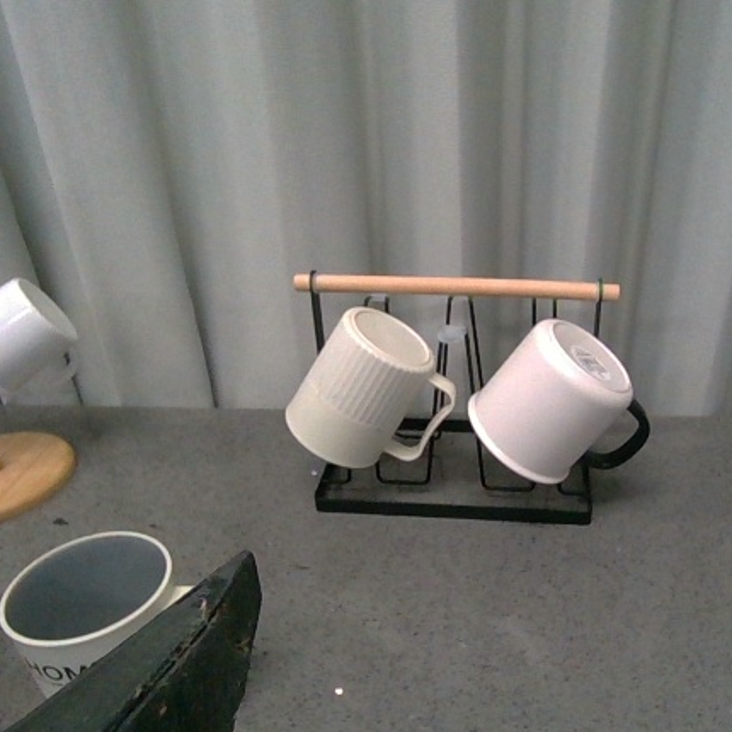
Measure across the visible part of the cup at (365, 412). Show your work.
Physical size ≈ 11.5 cm
Opposite edges: (334, 464), (415, 332)
Apparent size = sqrt((415 - 334)^2 + (464 - 332)^2) = 155 px
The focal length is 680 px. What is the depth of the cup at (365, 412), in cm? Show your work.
Distance = focal length * physical size / apparent size = 680 * 11.5 / 155 = 50.5 cm
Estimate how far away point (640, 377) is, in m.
0.71
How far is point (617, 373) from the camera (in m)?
0.48
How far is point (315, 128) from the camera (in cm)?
56.3
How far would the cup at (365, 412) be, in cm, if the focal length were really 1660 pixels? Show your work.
Distance = focal length * physical size / apparent size = 1660 * 11.5 / 155 = 123.2 cm
